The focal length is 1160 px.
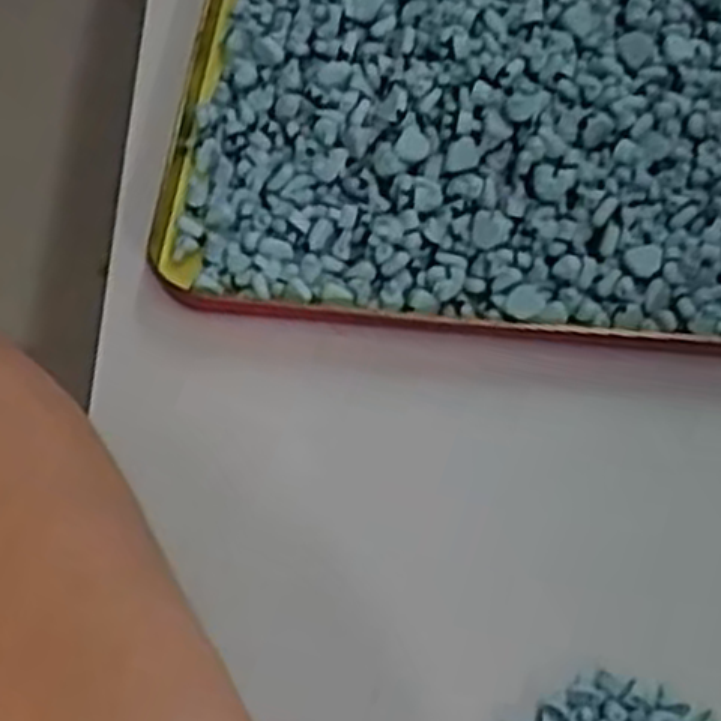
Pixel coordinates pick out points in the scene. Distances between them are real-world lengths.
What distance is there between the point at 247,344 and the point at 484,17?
148 mm

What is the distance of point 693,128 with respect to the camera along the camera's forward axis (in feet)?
1.322

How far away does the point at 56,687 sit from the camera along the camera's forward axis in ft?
0.743

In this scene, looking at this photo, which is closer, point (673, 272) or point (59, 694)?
point (59, 694)

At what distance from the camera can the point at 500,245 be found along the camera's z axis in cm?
38.1

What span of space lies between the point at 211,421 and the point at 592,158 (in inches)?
6.02

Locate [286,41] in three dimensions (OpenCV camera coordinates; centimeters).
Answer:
(-2.7, -11.6, 43.4)

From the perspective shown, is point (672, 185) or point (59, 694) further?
point (672, 185)

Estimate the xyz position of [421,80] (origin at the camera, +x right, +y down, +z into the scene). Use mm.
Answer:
(21, -96, 407)

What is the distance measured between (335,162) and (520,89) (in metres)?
0.067

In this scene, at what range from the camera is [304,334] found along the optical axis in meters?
0.383

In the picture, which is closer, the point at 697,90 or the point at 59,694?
the point at 59,694

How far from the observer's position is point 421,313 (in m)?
0.371

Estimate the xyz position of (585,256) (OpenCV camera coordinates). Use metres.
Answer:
(0.073, -0.033, 0.380)

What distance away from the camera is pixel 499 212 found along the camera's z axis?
386 millimetres

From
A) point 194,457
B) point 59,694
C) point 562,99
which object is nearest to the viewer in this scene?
point 59,694

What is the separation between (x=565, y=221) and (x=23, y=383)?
0.595 feet

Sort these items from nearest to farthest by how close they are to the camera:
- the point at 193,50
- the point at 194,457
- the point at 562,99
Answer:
the point at 194,457
the point at 562,99
the point at 193,50

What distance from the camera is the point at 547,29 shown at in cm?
41.8

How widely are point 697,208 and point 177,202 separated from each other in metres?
0.175

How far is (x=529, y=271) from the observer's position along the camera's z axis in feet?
1.248

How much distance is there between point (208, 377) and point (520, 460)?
0.103 m

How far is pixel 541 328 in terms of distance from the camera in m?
0.368
